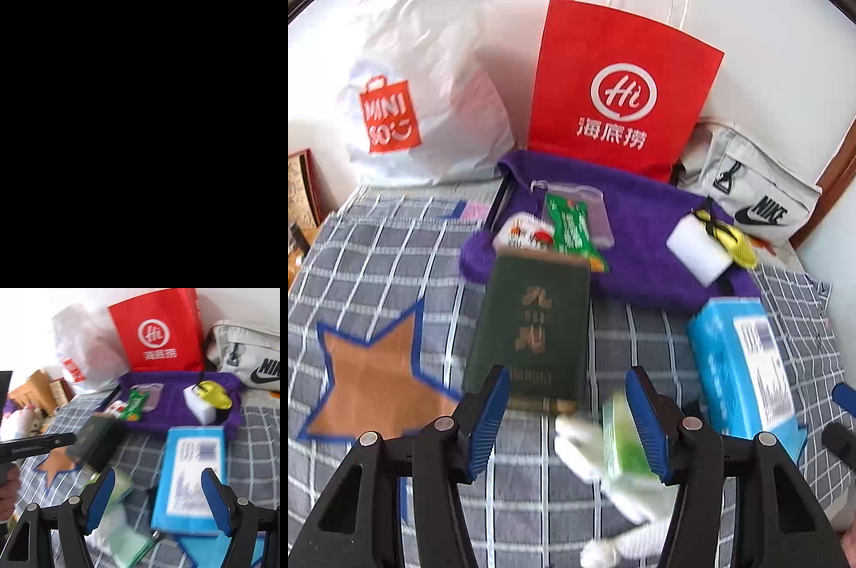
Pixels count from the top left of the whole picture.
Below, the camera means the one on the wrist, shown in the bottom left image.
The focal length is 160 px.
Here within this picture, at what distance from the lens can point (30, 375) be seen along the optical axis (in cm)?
77.4

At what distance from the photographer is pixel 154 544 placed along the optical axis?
0.595ft

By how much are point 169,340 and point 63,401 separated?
0.793 m

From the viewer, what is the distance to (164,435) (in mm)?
295

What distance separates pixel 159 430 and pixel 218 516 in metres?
0.227

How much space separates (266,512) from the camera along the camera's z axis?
0.178 feet

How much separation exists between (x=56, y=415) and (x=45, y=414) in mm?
740

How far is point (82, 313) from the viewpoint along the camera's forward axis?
34.0cm

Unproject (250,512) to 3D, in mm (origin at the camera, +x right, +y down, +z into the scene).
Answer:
(54, 43, 54)

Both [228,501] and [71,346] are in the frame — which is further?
[71,346]

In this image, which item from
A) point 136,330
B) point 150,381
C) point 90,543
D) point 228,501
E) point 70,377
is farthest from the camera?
point 70,377

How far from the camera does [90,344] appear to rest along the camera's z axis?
40.1 centimetres

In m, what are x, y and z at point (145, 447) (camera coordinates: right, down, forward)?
(0.011, 0.039, 0.314)

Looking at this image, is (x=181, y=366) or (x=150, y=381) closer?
(x=181, y=366)

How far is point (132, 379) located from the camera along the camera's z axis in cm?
48.4

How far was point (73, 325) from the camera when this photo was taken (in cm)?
34.4

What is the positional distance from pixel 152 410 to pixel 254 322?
1.389ft
